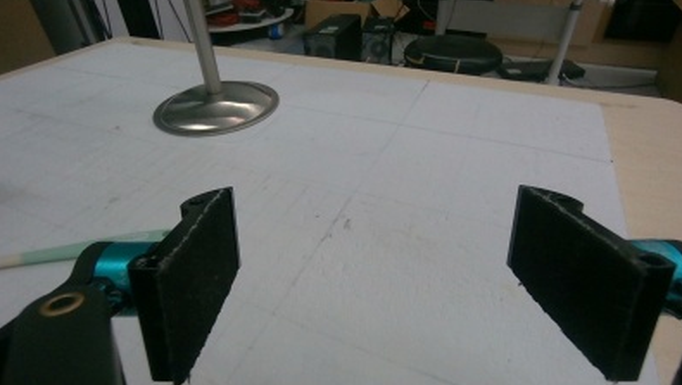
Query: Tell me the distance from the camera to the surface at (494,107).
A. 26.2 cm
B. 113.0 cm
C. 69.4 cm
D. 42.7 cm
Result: D. 42.7 cm
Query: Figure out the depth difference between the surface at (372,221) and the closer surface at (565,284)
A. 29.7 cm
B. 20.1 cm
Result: B. 20.1 cm
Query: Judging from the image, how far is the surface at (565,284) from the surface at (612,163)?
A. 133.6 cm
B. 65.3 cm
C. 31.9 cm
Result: C. 31.9 cm
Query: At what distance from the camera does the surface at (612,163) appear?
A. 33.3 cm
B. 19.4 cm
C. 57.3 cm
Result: A. 33.3 cm
